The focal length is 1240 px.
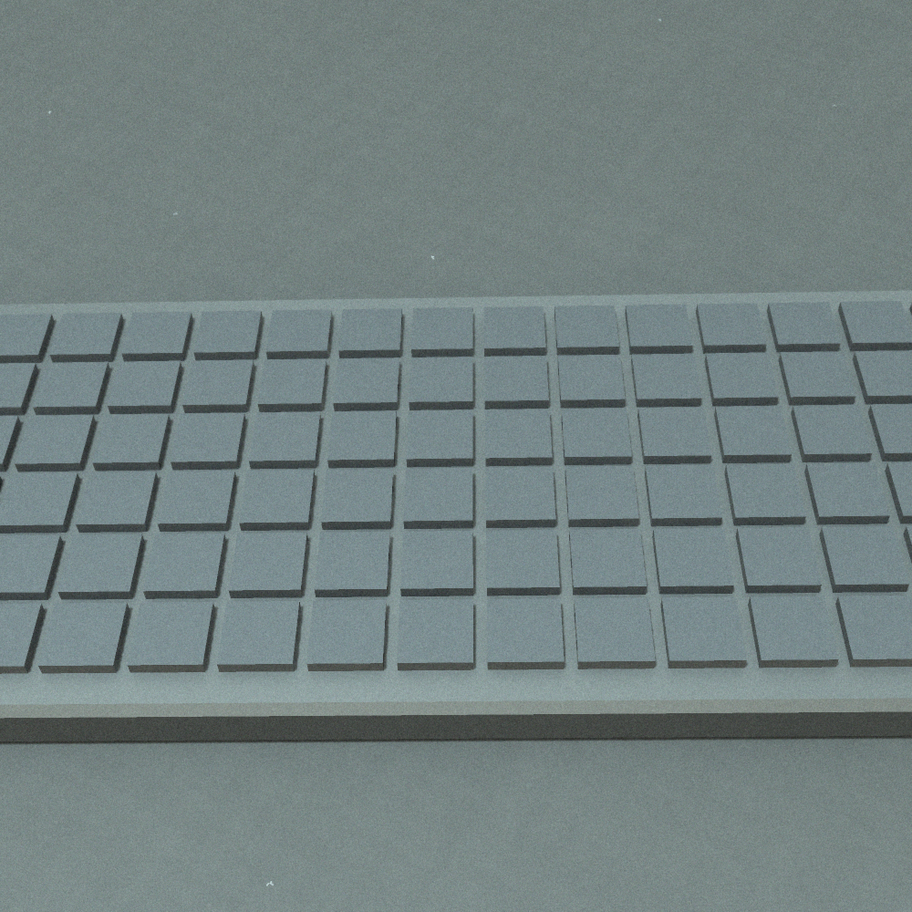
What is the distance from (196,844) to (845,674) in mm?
139

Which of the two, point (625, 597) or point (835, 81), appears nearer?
point (625, 597)

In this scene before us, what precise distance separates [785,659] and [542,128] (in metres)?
0.224

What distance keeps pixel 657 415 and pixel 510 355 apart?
0.043 metres

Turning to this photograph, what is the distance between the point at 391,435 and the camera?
0.998ft

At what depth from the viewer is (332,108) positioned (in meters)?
0.429

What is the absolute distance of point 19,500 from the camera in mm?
294

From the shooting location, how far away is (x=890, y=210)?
1.260 feet

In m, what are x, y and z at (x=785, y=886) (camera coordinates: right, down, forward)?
(0.065, 0.085, 0.245)

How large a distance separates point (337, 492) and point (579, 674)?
0.237 feet

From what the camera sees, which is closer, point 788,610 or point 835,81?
point 788,610

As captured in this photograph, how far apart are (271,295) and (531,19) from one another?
174 millimetres

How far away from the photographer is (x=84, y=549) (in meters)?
0.283

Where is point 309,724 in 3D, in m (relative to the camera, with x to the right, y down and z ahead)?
(-0.031, 0.056, 0.262)

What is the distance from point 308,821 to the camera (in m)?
0.256

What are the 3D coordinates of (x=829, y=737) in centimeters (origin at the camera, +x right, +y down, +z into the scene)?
(8.0, 6.0, 26.6)

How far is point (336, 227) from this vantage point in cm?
38.6

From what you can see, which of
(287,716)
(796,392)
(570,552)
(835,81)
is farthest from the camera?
(835,81)

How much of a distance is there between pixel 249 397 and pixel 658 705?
0.130 meters

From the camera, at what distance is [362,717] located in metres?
0.259

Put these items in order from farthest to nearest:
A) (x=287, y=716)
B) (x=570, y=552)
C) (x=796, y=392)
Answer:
(x=796, y=392)
(x=570, y=552)
(x=287, y=716)

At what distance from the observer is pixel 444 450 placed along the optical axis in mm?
300
